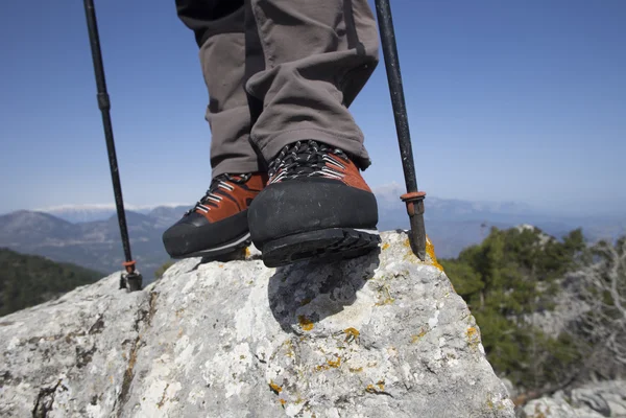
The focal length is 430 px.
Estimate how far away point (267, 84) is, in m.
0.473
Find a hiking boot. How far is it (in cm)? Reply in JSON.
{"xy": [313, 207], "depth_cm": 38.6}
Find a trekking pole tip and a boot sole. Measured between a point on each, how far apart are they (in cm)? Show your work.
Trekking pole tip: pixel (416, 222), depth ≈ 45.0 cm
Boot sole: pixel (320, 246), depth ≈ 38.1 cm
Gap across the image ≈ 10.3 cm
Depth gap = 45.0 − 38.1 = 6.9 cm
Straight-line distance = √(gap across the image² + depth gap²) = √(10.3² + 6.9²) = 12.4 cm
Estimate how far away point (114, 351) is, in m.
0.546
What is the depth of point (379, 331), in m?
0.427
